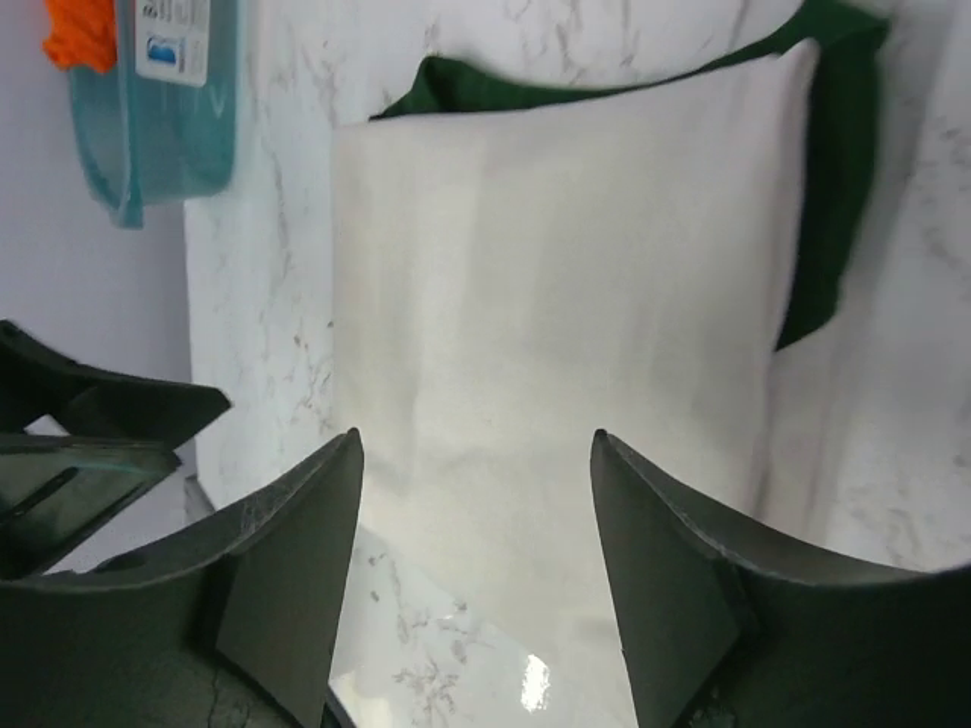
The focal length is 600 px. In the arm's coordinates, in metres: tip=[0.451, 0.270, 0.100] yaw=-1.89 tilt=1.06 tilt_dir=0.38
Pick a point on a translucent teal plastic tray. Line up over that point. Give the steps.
Translucent teal plastic tray: pixel (157, 140)
Going straight down, the gripper lands at: (604, 417)
Offset right in the image ≈ -0.384 m
Offset up in the image ≈ 0.147 m
Image right, in the arm's axes = (cos(yaw), sin(yaw)) = (cos(-1.89), sin(-1.89)) = (-0.314, -0.949)
Image up, in the arm's axes = (-sin(yaw), cos(yaw)) = (0.949, -0.314)
Move = offset right × image right + offset up × image up = -0.384 × (-0.314, -0.949) + 0.147 × (0.949, -0.314) = (0.260, 0.318) m
Target = tip + move = (0.451, 0.270) + (0.260, 0.318) = (0.711, 0.588) m
Distance to move = √(0.260² + 0.318²) = 0.411 m
Lined up to begin with (within 0.02 m)? 0.411 ≥ 0.02, so no
